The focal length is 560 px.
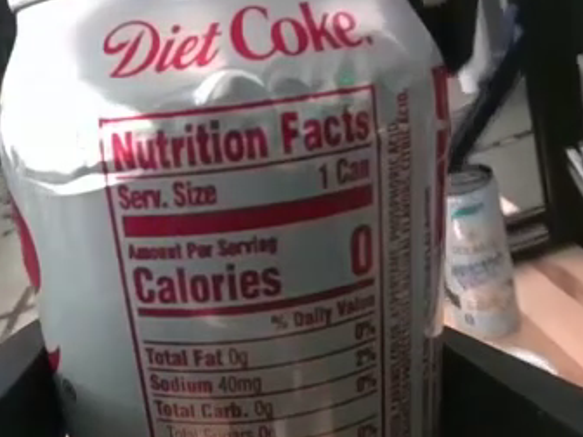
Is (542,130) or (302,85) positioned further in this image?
(542,130)

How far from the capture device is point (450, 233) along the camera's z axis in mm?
517

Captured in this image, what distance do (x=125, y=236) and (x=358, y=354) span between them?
3.4 cm

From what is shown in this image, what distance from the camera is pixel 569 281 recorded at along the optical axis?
1.971 ft

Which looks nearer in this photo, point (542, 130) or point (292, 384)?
point (292, 384)

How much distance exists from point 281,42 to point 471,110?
550mm

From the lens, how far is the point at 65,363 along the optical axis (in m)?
0.07

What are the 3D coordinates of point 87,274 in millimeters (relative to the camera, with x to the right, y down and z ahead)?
(-26, 7, 68)

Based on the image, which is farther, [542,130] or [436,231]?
[542,130]

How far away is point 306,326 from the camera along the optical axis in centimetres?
7.1

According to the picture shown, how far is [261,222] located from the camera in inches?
2.61

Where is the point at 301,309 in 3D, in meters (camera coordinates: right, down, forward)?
(0.001, 0.011, 0.070)

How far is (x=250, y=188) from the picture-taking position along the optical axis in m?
0.07

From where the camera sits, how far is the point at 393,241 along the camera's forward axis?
0.245 feet

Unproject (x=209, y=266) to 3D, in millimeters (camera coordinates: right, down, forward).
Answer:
(-10, 6, 67)

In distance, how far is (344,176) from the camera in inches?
2.69

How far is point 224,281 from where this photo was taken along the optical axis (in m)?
0.07

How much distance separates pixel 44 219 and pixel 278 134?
3.2 centimetres

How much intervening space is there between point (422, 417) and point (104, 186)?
0.06 meters

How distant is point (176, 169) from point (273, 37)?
0.02 metres

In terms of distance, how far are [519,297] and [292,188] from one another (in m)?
0.58
